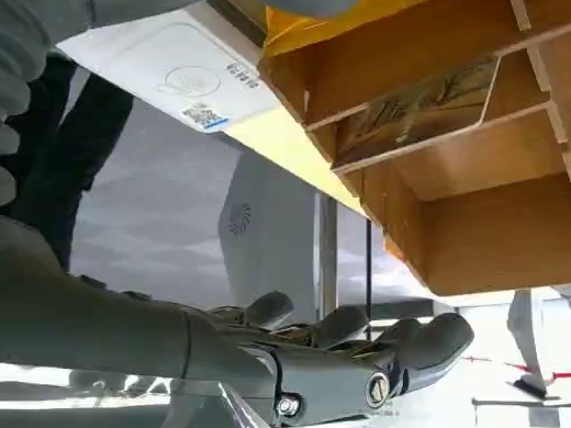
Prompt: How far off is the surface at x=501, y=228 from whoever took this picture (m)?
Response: 0.268 m

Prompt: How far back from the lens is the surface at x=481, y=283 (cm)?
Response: 26.2 cm

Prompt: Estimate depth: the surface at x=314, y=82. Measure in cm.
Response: 22.7 cm

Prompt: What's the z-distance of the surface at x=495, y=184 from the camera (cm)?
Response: 27.9 cm

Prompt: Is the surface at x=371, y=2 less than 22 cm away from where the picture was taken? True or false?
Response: true

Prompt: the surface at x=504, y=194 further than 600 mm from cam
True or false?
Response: false

